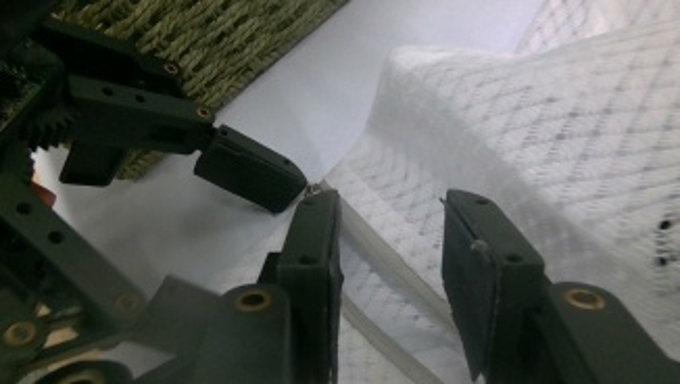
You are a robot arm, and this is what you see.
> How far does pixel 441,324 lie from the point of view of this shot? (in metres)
~0.151m
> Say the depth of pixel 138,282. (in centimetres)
~21.0cm
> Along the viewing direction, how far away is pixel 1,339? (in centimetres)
~9.8cm
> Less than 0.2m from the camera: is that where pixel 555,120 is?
Yes
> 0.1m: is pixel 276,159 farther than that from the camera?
Yes
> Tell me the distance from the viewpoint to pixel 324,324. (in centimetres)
~7.4cm
